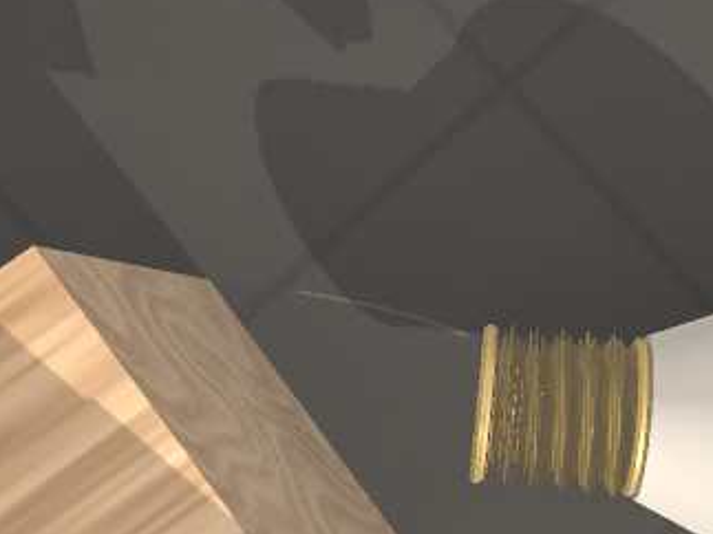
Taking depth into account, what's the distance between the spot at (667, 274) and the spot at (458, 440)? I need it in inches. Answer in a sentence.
The 3D distance between the spot at (667, 274) and the spot at (458, 440) comes to 1.2 in.

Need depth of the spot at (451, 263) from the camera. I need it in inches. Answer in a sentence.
From where the picture was taken, the spot at (451, 263) is about 5.7 in away.

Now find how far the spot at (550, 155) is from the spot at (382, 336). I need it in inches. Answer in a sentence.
The spot at (382, 336) and the spot at (550, 155) sit about 1.1 in from each other.

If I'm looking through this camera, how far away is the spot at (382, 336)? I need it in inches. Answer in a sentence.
The spot at (382, 336) sits 5.8 in from the camera.

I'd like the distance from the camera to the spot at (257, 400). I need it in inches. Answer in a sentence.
The scene depth at the spot at (257, 400) is 4.9 in.

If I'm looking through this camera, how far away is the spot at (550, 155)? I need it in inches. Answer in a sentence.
In camera coordinates, the spot at (550, 155) has a depth of 5.7 in.

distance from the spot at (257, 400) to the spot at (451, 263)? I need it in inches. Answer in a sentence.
Taking depth into account, the spot at (257, 400) and the spot at (451, 263) are 1.3 in apart.

